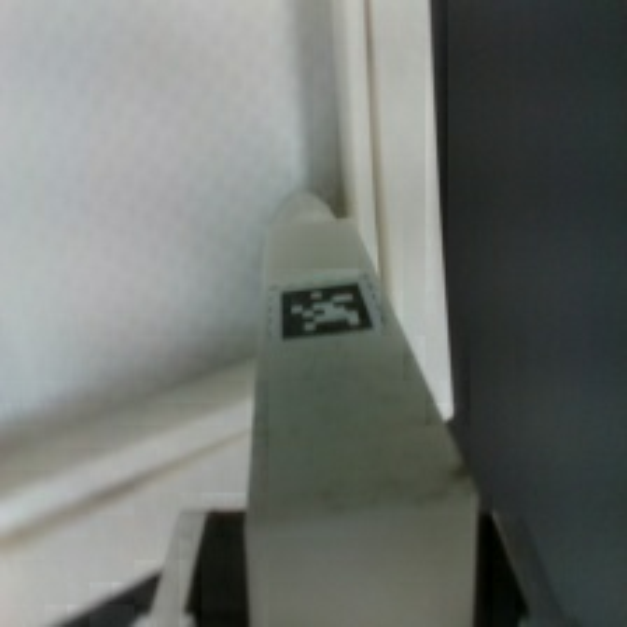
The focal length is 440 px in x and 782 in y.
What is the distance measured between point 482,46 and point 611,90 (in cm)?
6.4

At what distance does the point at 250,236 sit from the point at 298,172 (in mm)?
25

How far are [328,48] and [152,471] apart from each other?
112mm

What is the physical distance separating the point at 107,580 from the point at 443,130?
6.56 inches

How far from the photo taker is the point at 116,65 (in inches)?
6.48

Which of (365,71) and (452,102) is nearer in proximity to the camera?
(365,71)

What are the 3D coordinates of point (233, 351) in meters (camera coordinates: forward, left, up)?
(0.187, 0.036, -0.010)

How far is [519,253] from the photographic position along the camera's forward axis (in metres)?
0.204

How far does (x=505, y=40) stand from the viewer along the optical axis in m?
0.188

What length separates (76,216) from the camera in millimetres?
170

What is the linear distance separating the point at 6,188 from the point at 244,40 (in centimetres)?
9.4

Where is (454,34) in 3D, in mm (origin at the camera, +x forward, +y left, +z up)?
(184, -57, 64)

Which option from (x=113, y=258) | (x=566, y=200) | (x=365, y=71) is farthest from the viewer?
(x=566, y=200)

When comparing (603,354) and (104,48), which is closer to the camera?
(104,48)

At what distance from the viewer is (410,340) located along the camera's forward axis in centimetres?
17.1

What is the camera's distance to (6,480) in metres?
0.168

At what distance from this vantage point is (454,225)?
197 mm

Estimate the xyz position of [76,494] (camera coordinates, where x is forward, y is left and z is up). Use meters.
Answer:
(0.158, 0.086, -0.037)

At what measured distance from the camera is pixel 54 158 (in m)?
0.166

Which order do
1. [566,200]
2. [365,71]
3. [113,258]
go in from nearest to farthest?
[365,71]
[113,258]
[566,200]

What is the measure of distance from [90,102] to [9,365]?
2.66 inches

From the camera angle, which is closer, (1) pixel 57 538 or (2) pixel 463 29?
(1) pixel 57 538

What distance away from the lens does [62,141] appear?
16.6 centimetres
